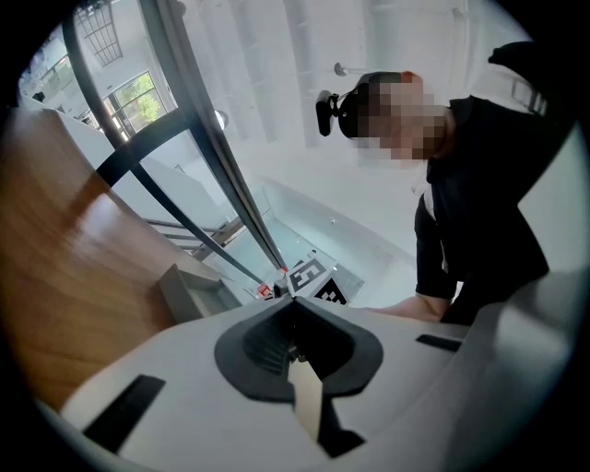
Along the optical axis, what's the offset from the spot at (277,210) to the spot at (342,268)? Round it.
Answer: Roughly -98 cm.
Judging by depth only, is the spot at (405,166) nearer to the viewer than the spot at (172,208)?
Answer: No
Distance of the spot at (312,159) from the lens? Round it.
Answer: I'd say 296 cm.
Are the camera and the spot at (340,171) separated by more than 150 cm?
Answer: Yes
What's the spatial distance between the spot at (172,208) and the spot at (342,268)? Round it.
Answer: Around 406 cm.
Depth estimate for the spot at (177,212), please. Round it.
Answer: That's 33 cm.
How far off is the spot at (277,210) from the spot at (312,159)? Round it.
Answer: That's roughly 229 cm.
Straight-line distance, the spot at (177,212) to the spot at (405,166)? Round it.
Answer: Roughly 326 cm.
